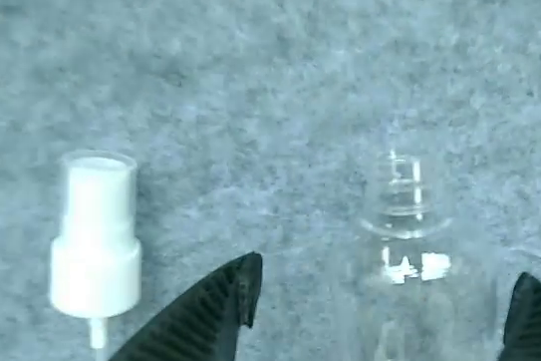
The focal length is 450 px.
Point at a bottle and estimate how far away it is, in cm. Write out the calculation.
Pixel: (415, 300)
Opposite edges: (333, 289), (495, 285)
Span in the image = sqrt((495 - 333)^2 + (289 - 285)^2) = 162 px
True span ≈ 5.0 cm
Distance from the camera = focal length * true span / span in the image = 450 * 5.0 / 162 = 13.9 cm
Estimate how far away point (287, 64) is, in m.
0.114
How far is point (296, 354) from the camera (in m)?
0.147
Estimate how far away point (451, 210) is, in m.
0.129
